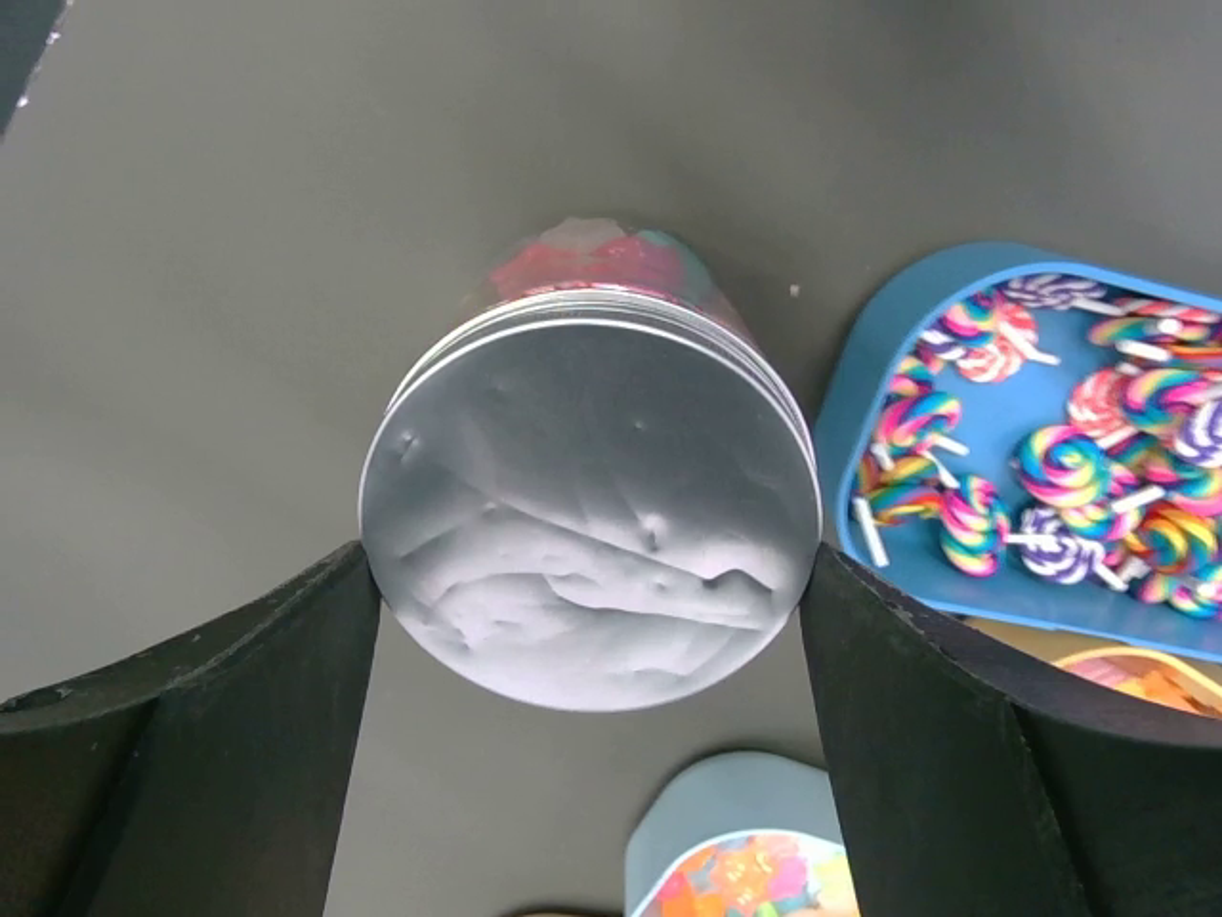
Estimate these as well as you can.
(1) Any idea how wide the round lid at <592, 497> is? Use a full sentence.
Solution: The real width of the round lid at <592, 497> is roughly 80 millimetres.
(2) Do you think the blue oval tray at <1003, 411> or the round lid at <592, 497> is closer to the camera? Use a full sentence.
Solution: Out of the blue oval tray at <1003, 411> and the round lid at <592, 497>, closest to the camera is the round lid.
